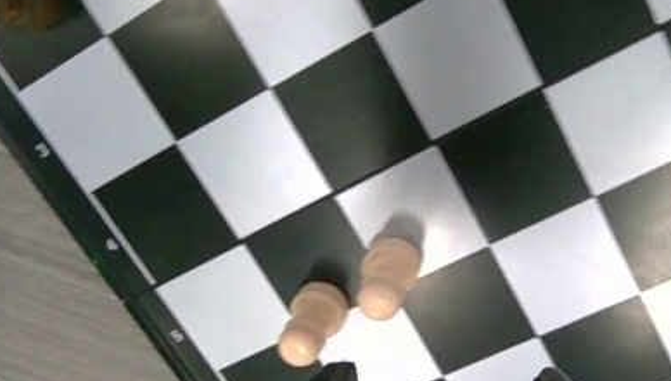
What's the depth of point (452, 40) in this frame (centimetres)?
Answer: 19.1 cm
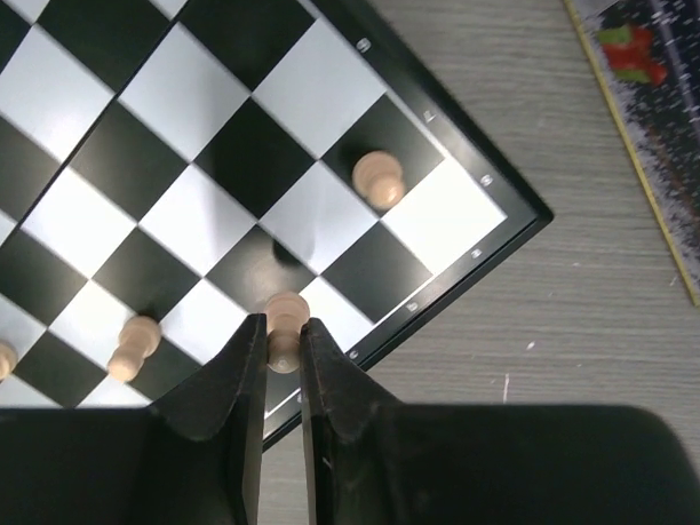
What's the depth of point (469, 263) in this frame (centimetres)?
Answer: 19.4 cm
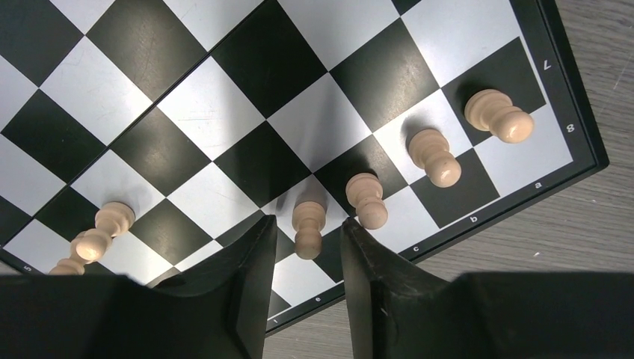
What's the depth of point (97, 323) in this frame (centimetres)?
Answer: 3.2 cm
